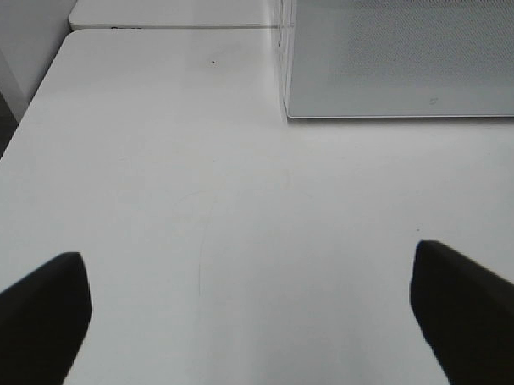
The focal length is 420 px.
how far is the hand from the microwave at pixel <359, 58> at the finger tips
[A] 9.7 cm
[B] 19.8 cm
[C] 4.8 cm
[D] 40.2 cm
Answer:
[D]
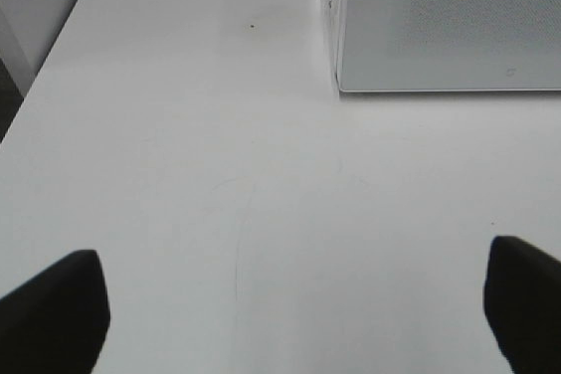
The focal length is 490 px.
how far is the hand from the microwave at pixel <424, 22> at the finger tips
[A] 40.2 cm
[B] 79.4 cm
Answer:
[A]
